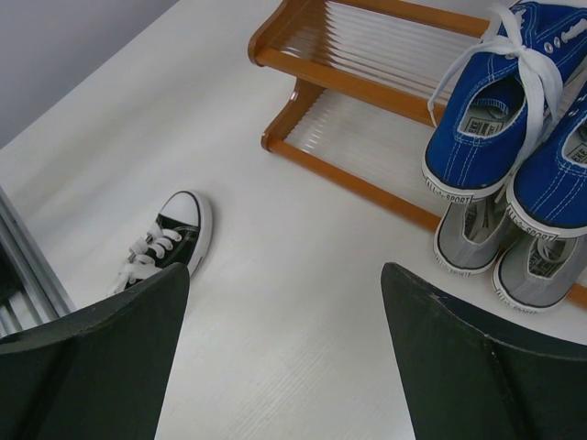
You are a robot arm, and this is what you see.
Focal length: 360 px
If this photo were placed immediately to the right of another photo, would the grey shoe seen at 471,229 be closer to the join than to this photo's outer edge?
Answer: no
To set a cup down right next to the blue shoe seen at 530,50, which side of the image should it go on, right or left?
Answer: right
